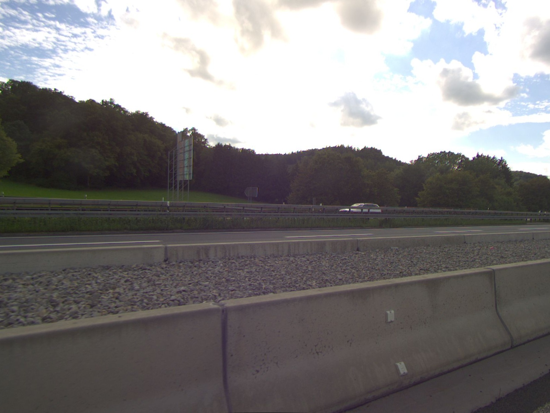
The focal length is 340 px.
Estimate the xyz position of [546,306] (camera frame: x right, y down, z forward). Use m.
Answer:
(3.70, 1.31, 4.68)

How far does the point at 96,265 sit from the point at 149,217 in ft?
49.0

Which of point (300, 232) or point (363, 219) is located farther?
point (363, 219)

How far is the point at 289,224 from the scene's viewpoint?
22.7 m

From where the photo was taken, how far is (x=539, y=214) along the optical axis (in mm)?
46703

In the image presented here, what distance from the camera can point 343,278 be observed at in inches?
156

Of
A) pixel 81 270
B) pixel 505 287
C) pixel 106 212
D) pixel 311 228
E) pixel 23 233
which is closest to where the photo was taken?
pixel 81 270

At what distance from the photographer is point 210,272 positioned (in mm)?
4011

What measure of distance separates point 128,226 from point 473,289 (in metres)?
16.6

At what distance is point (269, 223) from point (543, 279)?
57.6ft

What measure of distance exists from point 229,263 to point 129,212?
15.3m

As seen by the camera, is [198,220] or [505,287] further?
[198,220]

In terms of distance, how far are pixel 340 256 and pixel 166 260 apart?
257 centimetres

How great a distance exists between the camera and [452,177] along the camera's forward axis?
7300 cm

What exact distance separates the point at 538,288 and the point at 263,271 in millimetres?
3793

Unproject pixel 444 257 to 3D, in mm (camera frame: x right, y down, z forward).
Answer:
(2838, 829, 5722)

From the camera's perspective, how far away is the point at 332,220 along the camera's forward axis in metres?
25.0

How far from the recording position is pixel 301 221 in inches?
930

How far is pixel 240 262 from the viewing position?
4550 millimetres

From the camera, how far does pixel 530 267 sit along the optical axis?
4.69 meters

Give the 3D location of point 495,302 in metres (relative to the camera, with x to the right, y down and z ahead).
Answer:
(2.65, 1.11, 4.11)

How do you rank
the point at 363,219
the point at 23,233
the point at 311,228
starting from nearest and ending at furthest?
the point at 23,233
the point at 311,228
the point at 363,219

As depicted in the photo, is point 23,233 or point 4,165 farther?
point 4,165
